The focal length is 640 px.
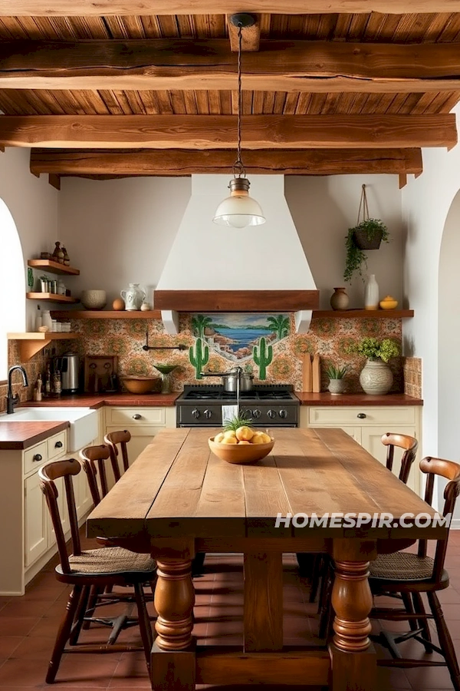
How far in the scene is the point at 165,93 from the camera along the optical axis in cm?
406

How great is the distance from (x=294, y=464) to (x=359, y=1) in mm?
2043

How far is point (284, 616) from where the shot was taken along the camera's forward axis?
320 cm

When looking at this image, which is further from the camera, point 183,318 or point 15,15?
point 183,318

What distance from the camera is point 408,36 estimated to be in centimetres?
336

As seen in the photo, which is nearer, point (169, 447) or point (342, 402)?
point (169, 447)

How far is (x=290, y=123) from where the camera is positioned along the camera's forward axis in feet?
14.6

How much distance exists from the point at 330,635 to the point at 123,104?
3.38 metres

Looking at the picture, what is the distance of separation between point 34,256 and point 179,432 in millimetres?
2145

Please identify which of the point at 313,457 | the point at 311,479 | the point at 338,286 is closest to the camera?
the point at 311,479

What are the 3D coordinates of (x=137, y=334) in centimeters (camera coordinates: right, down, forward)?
(-85, -10, 590)

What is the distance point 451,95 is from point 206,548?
332 cm

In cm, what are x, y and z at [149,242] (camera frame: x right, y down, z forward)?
(-73, -94, 586)

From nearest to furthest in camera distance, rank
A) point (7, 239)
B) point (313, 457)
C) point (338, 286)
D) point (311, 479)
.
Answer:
point (311, 479)
point (313, 457)
point (7, 239)
point (338, 286)

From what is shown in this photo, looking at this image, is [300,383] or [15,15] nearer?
[15,15]

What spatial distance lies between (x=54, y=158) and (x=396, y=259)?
308 centimetres

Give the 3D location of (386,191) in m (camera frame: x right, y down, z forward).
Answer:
(1.41, -1.39, 5.82)

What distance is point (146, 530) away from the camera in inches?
81.9

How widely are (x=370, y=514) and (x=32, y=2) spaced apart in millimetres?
2507

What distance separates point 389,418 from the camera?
511cm

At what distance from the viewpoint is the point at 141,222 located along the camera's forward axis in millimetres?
5855

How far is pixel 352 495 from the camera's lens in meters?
2.34

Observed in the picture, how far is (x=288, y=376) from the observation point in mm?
5855
